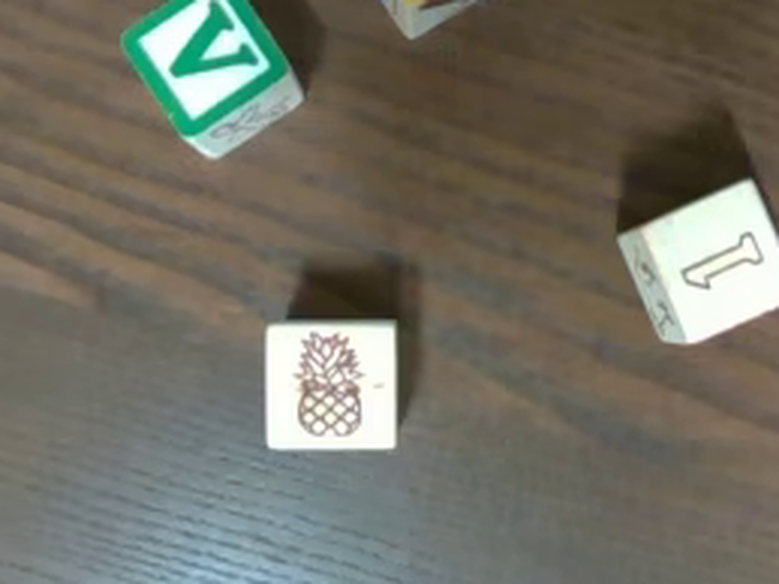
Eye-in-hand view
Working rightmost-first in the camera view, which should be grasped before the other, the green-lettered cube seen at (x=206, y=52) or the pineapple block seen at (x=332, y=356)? The pineapple block
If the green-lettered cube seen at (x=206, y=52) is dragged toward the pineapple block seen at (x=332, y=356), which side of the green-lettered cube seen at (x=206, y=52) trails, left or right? Left
